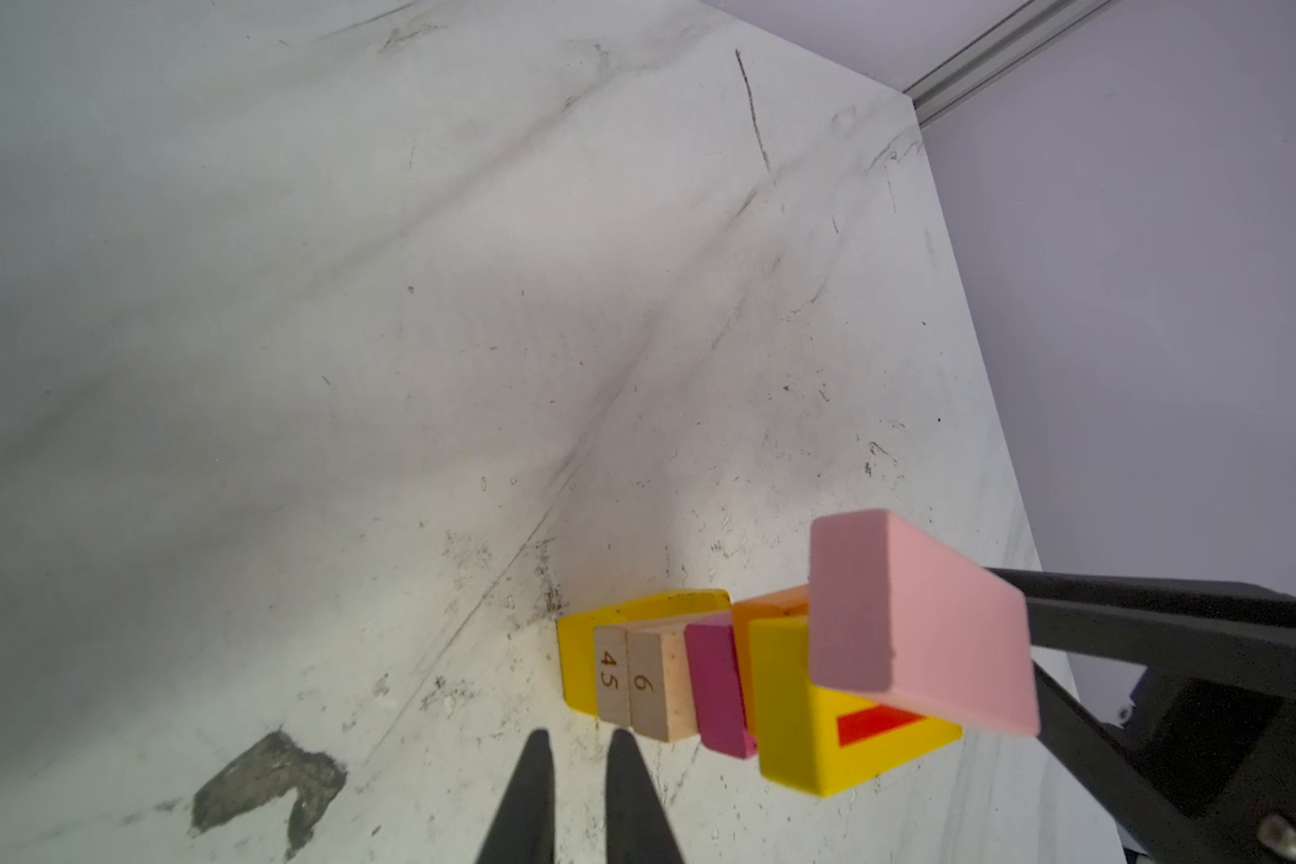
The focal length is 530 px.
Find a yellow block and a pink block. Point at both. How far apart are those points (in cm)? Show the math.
Yellow block: pixel (805, 759), depth ≈ 11.0 cm
Pink block: pixel (920, 638), depth ≈ 8.8 cm
Offset across the image ≈ 3.2 cm
Depth offset = 11.0 − 8.8 = 2.2 cm
Total distance = √(offset across the image² + depth offset²) = √(3.2² + 2.2²) = 3.9 cm
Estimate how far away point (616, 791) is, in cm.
7.7
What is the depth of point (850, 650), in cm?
8.8
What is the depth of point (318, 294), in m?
0.156
